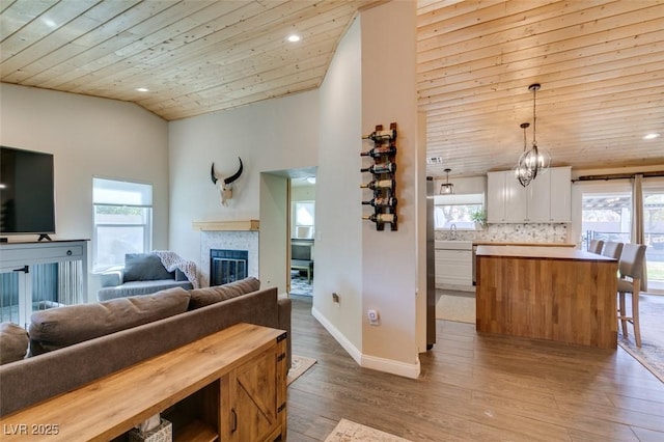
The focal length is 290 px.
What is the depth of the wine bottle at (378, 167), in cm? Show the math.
Endpoints: (360, 170), (396, 167)
Real size ≈ 30.3 cm
Apparent size = sqrt((396 - 360)^2 + (170 - 167)^2) = 36 px
Depth = focal length * real size / apparent size = 290 * 30.3 / 36 = 244.1 cm
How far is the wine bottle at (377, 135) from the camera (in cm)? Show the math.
Endpoints: (362, 137), (396, 134)
Real size ≈ 29.2 cm
Apparent size = sqrt((396 - 362)^2 + (137 - 134)^2) = 34 px
Depth = focal length * real size / apparent size = 290 * 29.2 / 34 = 249.1 cm
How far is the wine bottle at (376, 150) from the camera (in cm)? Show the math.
Endpoints: (360, 153), (396, 150)
Real size ≈ 30.5 cm
Apparent size = sqrt((396 - 360)^2 + (153 - 150)^2) = 36 px
Depth = focal length * real size / apparent size = 290 * 30.5 / 36 = 245.7 cm
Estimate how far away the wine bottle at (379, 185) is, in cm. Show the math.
Endpoints: (360, 185), (394, 184)
Real size ≈ 29.5 cm
Apparent size = sqrt((394 - 360)^2 + (185 - 184)^2) = 34 px
Depth = focal length * real size / apparent size = 290 * 29.5 / 34 = 251.6 cm
